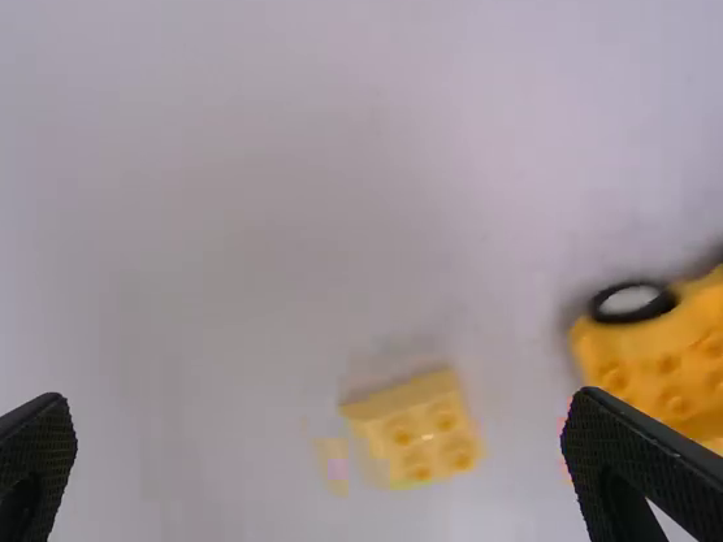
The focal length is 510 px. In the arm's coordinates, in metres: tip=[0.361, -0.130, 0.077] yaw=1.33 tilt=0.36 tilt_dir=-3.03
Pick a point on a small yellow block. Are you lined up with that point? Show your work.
Small yellow block: at (418, 430)
Where the gripper would land: (354, 291)
Gap right in the picture ≈ 0.024 m
Gap up in the picture ≈ -0.049 m
Picture right, in the arm's axes = (cos(yaw), sin(yaw)) = (cos(1.33), sin(1.33)) = (0.238, 0.971)
Picture up, in the arm's axes = (-sin(yaw), cos(yaw)) = (-0.971, 0.238)
Move = gap right × picture right + gap up × picture up = 0.024 × (0.238, 0.971) + (-0.049) × (-0.971, 0.238) = (0.053, 0.012) m
Goal = tip + move = (0.361, -0.130) + (0.053, 0.012) = (0.414, -0.118) m
Length of the move = √(0.053² + 0.012²) = 0.054 m
Lined up (within 0.02 m)? 0.054 ≥ 0.02, so no
